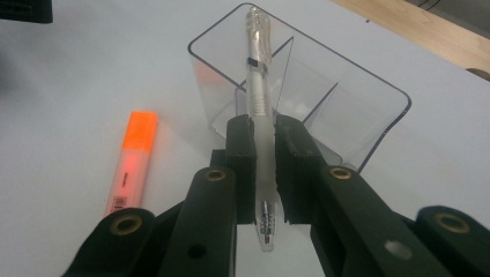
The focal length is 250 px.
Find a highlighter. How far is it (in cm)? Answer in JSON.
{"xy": [134, 158], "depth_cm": 21.6}
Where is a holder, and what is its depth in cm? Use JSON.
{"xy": [375, 124], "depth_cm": 17.5}
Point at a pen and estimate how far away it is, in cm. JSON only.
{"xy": [258, 87], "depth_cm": 11.3}
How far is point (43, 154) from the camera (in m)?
0.232
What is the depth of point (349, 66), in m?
0.157
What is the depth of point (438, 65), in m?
0.286
